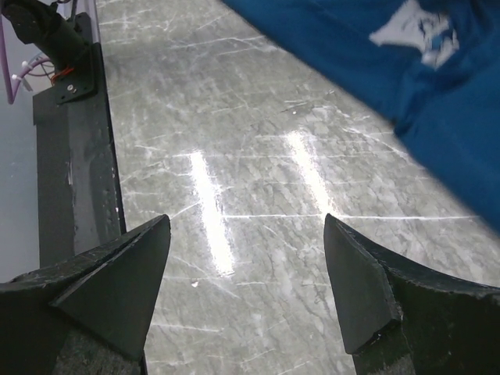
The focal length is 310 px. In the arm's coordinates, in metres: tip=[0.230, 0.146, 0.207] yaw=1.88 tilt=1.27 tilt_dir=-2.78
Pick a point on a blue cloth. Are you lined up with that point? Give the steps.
Blue cloth: at (441, 105)
Going straight down, the gripper lands at: (289, 273)
Gap right in the image: about 0.190 m
Gap up in the image: about 0.187 m
Image right, in the arm's axes = (cos(yaw), sin(yaw)) = (cos(1.88), sin(1.88)) = (-0.304, 0.953)
Image up, in the arm's axes = (-sin(yaw), cos(yaw)) = (-0.953, -0.304)
Move = gap right * image right + gap up * image up = 0.190 * (-0.304, 0.953) + 0.187 * (-0.953, -0.304) = (-0.236, 0.124) m
New position = tip + move = (0.230, 0.146) + (-0.236, 0.124) = (-0.006, 0.270) m
Length of the move = sqrt((-0.236)^2 + 0.124^2) = 0.267 m
Lined up (within 0.02 m)? 0.267 >= 0.02, so no
